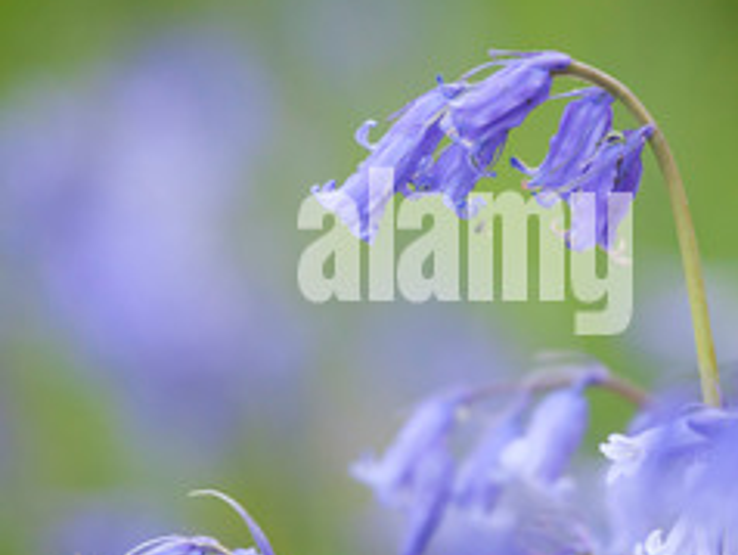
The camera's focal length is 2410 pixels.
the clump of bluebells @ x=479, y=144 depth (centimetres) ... 43.8
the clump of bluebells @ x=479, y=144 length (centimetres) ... 6.1
